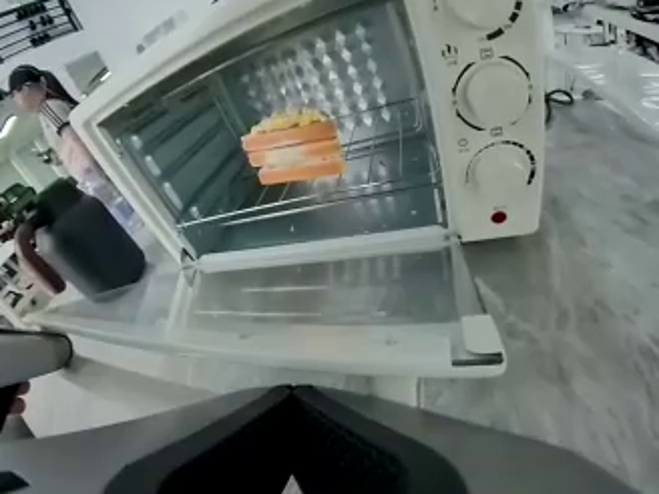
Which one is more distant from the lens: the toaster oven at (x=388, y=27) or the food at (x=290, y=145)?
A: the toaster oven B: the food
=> A
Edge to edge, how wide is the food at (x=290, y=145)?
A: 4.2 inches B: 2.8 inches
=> B
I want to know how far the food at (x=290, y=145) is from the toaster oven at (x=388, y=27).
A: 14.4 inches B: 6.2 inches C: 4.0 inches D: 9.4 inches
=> D
